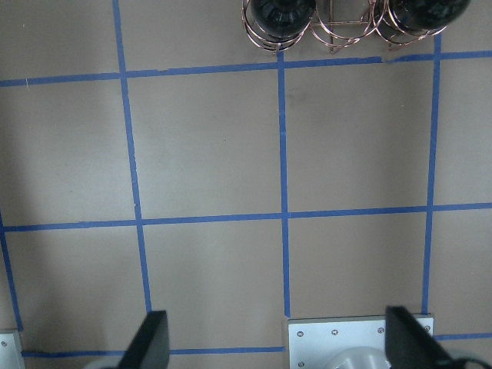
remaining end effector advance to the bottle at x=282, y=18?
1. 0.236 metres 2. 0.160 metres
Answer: 1
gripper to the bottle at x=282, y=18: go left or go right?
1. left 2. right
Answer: 2
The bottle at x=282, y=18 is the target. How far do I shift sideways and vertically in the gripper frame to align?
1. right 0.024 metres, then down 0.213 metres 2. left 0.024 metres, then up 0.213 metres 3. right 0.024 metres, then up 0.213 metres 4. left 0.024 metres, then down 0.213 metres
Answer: 3
